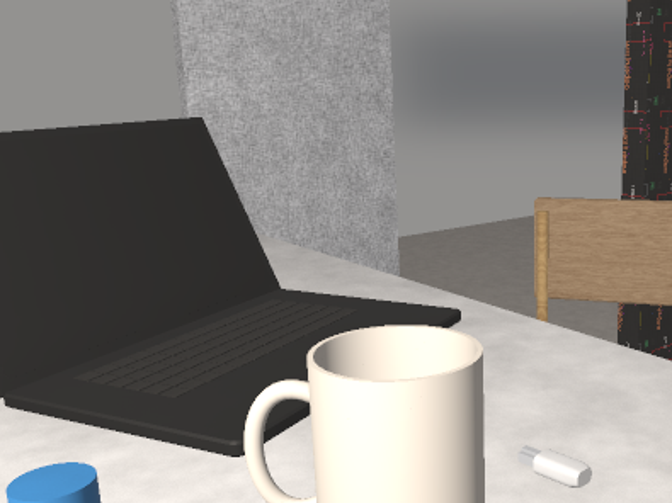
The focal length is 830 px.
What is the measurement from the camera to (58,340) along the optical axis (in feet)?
2.498

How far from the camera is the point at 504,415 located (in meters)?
0.616

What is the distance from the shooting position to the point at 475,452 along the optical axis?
41.2cm

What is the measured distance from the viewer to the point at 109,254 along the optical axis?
0.836 meters

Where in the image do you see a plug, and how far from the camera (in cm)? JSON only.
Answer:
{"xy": [557, 466], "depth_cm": 50.3}

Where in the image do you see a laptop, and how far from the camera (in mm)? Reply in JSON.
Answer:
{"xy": [119, 279], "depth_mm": 833}

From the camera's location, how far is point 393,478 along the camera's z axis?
0.395m

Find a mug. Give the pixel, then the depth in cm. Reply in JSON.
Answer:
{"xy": [388, 457], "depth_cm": 39.3}
